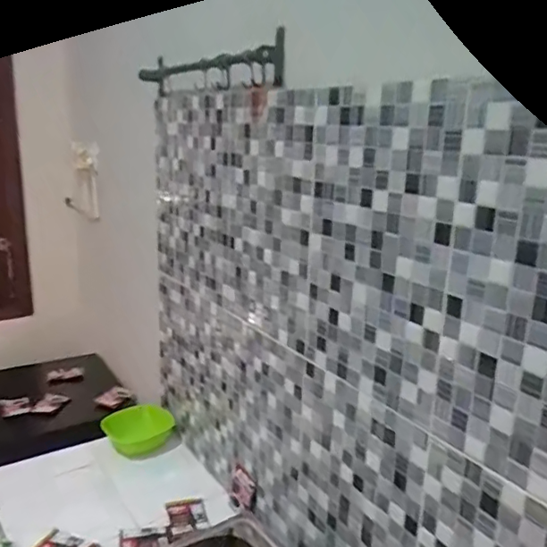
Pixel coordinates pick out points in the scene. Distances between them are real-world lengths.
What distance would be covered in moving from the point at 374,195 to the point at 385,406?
0.875ft

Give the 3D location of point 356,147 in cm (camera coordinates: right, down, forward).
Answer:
(10.1, -15.4, 66.7)

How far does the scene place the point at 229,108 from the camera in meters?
0.897

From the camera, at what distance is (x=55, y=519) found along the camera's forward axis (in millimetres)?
1073

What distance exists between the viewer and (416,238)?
61.1 centimetres

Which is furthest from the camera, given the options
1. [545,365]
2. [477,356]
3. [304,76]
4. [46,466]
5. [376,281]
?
[46,466]

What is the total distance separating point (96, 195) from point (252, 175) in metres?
1.101

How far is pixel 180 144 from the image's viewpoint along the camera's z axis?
41.47 inches

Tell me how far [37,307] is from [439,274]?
207.4cm

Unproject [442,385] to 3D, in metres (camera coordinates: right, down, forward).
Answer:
(0.189, 0.125, 0.608)

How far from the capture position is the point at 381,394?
0.697m

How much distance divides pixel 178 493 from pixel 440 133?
919 millimetres

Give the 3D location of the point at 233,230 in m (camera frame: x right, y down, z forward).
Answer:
(-0.069, -0.075, 0.945)

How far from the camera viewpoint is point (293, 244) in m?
0.810

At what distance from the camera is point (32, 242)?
2.076m

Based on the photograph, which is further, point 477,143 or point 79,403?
point 79,403

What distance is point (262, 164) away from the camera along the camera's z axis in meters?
0.842

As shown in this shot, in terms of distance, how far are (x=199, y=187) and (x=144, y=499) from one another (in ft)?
2.151

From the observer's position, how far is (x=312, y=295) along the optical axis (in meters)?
0.787

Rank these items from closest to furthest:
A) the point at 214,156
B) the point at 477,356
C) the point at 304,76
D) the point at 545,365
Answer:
the point at 545,365, the point at 477,356, the point at 304,76, the point at 214,156

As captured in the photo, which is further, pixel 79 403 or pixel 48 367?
pixel 48 367

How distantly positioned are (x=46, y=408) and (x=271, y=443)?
0.792 metres

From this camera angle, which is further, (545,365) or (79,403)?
(79,403)
